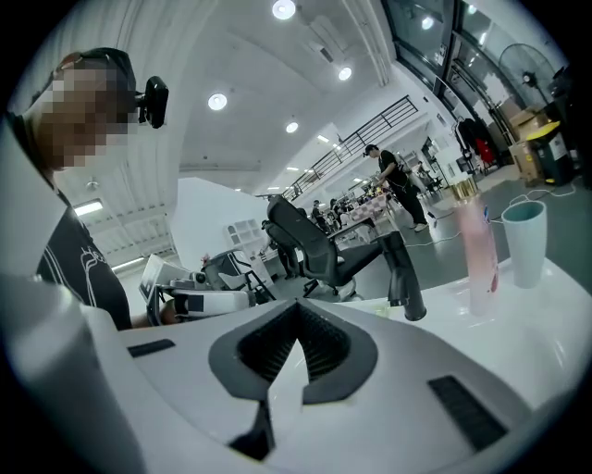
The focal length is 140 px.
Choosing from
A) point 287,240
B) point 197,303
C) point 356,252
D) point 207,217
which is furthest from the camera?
point 207,217

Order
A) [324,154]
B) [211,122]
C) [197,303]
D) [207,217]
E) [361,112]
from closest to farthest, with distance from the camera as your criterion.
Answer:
[197,303] < [207,217] < [211,122] < [361,112] < [324,154]

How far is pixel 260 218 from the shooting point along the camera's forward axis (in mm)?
4499

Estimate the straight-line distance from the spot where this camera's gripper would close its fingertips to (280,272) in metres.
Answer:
3.91

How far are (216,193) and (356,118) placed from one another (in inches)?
246.36

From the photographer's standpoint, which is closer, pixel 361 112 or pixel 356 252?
pixel 356 252

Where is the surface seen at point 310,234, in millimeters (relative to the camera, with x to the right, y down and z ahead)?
(75, 9, 839)

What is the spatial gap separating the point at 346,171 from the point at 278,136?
3545 mm

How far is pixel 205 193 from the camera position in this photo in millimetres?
3466

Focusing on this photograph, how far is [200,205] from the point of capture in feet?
10.58

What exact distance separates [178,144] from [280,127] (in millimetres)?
5521

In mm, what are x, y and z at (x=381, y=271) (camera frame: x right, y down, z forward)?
(969, 446, 1451)

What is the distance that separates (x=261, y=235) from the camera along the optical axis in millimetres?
4234

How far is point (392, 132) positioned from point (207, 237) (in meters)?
6.88

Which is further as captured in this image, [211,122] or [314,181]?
[314,181]

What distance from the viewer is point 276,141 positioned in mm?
5998

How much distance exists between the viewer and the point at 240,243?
362.6cm

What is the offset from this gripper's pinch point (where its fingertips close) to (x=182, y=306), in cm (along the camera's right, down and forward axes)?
(-13.6, 3.8, 2.6)

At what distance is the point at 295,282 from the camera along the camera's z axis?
2764mm

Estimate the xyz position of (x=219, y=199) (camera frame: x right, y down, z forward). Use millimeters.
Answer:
(-2298, -992, 3742)

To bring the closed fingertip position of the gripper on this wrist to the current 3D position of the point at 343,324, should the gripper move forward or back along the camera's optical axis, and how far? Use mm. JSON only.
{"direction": "back", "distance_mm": 35}

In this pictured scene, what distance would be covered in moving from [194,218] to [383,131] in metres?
6.92

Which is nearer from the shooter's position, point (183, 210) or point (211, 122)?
point (183, 210)

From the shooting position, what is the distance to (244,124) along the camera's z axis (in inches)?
180.88

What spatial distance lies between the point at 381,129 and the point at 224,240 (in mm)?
6549

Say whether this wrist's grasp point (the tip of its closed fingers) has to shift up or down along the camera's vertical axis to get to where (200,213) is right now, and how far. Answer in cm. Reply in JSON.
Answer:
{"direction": "up", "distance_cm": 56.2}

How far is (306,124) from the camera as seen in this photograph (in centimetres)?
544.3
